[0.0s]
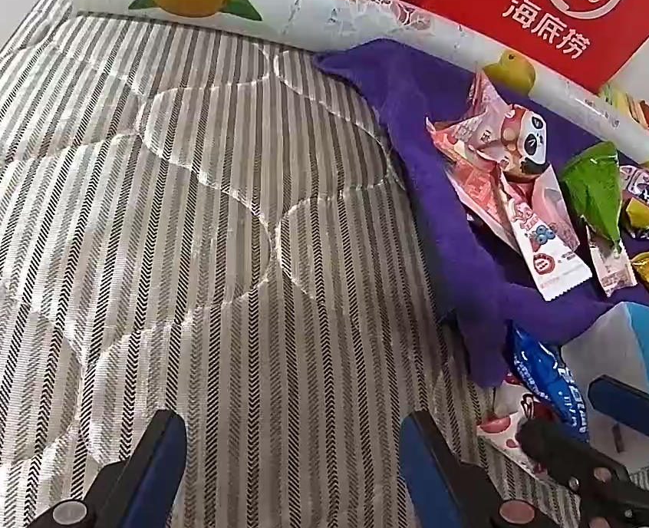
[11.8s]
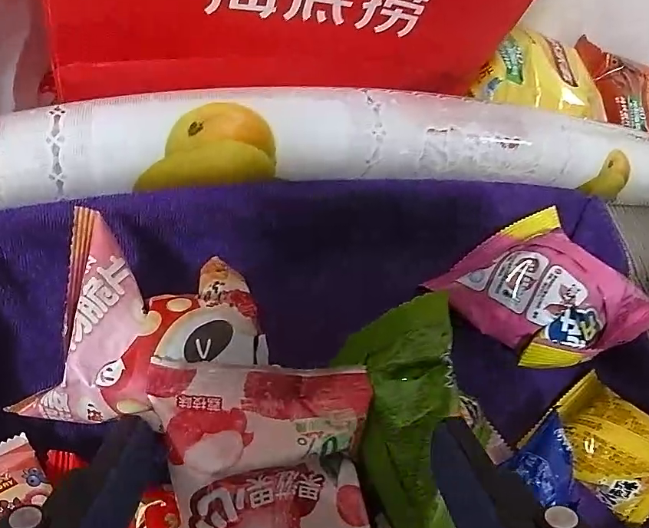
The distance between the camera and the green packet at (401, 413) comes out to 136 millimeters.
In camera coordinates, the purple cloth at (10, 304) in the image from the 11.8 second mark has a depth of 148 millimeters.
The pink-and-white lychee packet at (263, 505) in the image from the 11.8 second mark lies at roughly 116 millimeters from the camera.
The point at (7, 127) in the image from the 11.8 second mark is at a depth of 134 millimeters.
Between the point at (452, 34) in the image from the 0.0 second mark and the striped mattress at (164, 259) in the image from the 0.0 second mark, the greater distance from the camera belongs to the point at (452, 34) in the image from the 0.0 second mark.
